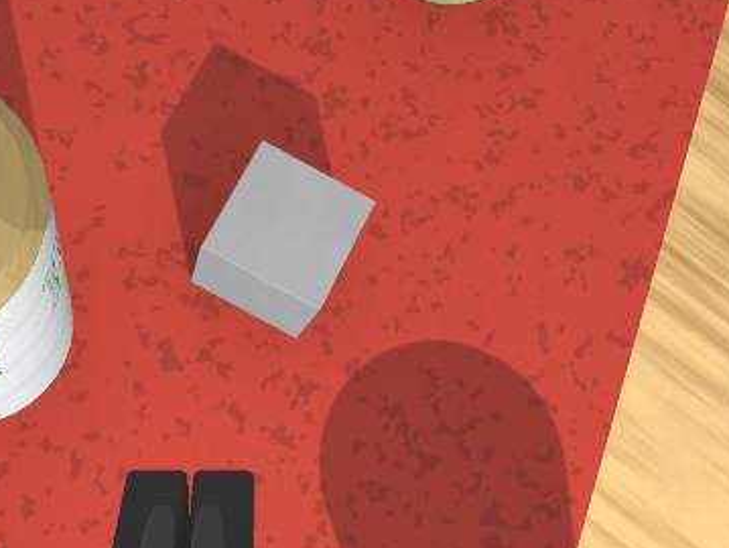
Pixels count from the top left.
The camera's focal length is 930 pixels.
### Checking: how far is the cube at [281, 240] from my camera right now?
1. 11 inches 2. 5 inches 3. 17 inches 4. 8 inches
1.

### Checking: how far is the spot at pixel [652, 287] from my camera right now?
1. 4 inches 2. 14 inches 3. 8 inches
2.

### Checking: how far is the spot at pixel [86, 396] from my camera right now?
1. 12 inches 2. 6 inches
1.

### Checking: how far is the spot at pixel [307, 516] from my camera right now?
1. 8 inches 2. 12 inches 3. 6 inches 4. 17 inches
2.

### Checking: how far is the spot at pixel [616, 344] from my camera right now?
1. 29 inches 2. 130 inches 3. 14 inches 4. 62 inches
3.

### Checking: how far is the spot at pixel [80, 281] from my camera right now?
1. 28 inches 2. 8 inches 3. 12 inches 4. 18 inches
3.

### Distance of the spot at pixel [652, 287] relative to the cube at [281, 240]?
1. 6 inches 2. 18 inches 3. 4 inches 4. 10 inches
1.

